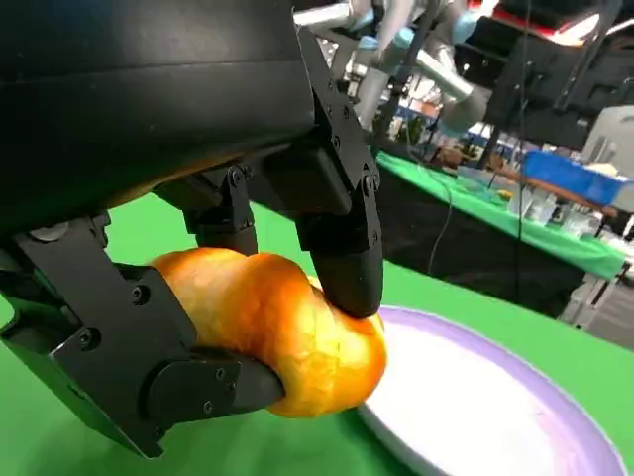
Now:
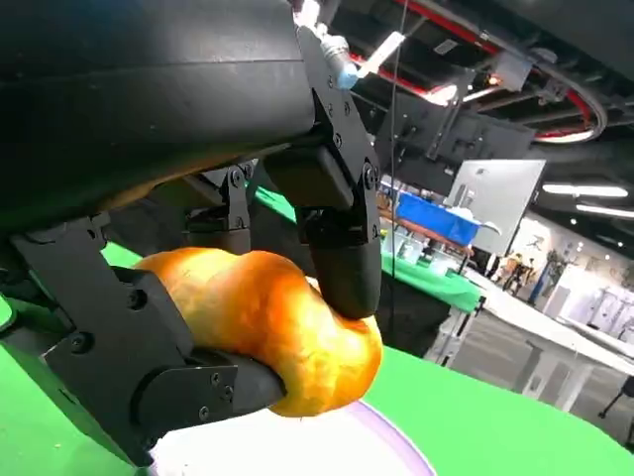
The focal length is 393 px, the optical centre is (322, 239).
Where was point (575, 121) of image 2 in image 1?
out of view
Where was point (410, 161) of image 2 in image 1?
[535, 113]
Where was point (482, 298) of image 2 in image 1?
[626, 265]
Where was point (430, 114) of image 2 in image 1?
[560, 57]
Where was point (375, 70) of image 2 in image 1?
[490, 13]
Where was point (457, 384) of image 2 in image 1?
[600, 350]
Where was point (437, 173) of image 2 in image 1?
[567, 125]
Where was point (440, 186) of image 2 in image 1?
[571, 140]
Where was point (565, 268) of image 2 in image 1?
out of view
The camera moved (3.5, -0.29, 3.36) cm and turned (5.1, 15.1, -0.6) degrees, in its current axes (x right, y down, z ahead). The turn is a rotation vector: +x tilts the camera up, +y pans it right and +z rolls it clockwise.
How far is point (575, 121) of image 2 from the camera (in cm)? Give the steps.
In image 1: out of view, so can't triangulate
Depth by eye ≈ 548.4 cm
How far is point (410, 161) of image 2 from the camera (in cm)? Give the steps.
In image 1: (535, 113)
Lens distortion: small
Corrected for the turn = (535, 113) rotated by (-5.1, -15.1, 0.6) degrees = (413, 162)
Shift in x = 413 − 410 = 3 px, too small to triangulate
Depth by eye ≈ 248.8 cm
